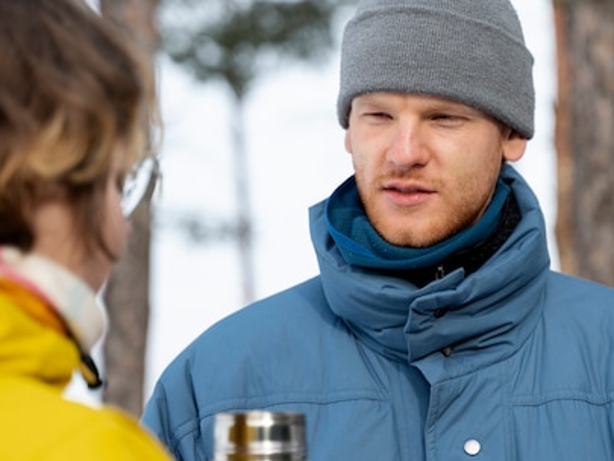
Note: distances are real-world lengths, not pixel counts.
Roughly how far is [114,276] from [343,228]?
7.51m

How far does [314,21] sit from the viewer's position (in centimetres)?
1894

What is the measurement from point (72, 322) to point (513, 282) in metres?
1.32

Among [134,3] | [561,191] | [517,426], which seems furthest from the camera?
[561,191]

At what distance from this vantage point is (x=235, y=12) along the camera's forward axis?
62.3 ft

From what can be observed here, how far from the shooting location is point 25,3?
1739 millimetres

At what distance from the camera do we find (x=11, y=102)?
1657 millimetres

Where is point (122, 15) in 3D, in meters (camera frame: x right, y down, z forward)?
(-1.35, -1.57, 9.99)

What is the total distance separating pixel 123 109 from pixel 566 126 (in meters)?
12.3

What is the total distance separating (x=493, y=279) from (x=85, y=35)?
4.14 ft

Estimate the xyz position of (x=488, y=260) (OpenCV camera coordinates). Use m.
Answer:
(0.39, 0.06, 2.87)

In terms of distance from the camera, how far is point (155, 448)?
5.29 feet

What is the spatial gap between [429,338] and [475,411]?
0.17 meters

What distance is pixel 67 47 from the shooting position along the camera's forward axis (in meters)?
1.71

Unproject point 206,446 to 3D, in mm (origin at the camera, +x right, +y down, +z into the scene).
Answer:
(-209, 452, 2844)

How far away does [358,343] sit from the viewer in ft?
9.49

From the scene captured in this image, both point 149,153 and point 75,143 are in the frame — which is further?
point 149,153

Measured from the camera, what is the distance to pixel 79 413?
5.10 feet

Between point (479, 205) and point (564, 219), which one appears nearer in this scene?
point (479, 205)

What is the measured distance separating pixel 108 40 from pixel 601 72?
297 inches

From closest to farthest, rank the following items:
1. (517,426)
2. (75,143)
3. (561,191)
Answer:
1. (75,143)
2. (517,426)
3. (561,191)

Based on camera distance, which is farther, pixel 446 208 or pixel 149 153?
pixel 446 208

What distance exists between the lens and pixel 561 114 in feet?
44.7
